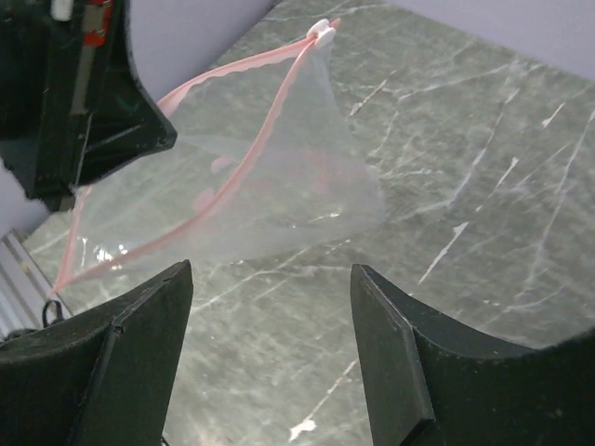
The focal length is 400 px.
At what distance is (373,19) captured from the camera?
2.220 ft

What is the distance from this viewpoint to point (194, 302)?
0.53m

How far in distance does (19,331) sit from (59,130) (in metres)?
0.54

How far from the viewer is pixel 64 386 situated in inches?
2.53

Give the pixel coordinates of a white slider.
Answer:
(321, 32)

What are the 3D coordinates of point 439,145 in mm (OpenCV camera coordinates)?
(193, -106, 553)

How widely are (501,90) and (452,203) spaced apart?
19.2cm

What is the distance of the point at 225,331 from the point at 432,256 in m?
0.27

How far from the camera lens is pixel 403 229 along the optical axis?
0.51 m

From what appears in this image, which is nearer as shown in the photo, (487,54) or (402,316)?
(402,316)

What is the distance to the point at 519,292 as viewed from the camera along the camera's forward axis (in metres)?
0.46

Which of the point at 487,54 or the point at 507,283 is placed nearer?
the point at 507,283

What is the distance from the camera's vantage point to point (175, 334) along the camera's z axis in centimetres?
12.9

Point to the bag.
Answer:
(266, 186)

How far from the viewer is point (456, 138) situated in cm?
55.2

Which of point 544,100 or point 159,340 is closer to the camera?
point 159,340

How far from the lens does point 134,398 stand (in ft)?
0.31

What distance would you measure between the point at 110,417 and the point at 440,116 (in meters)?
0.58

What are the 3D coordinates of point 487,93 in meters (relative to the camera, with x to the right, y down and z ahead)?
(0.268, -0.183, 0.572)
